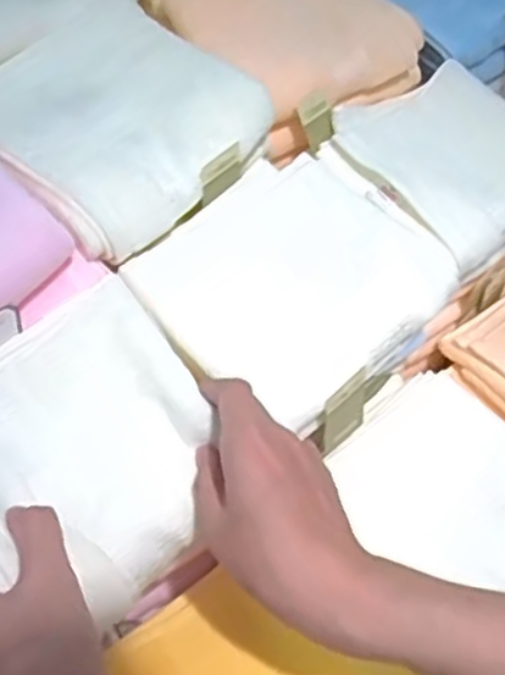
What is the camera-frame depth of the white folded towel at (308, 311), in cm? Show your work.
Opposite edges: (189, 365), (388, 199)
True size across the view: about 20.0 cm
Apparent size = sqrt((388 - 189)^2 + (365 - 199)^2) = 259 px
Focal length: about 810 px
Distance = focal length * true size / apparent size = 810 * 20.0 / 259 = 62.5 cm
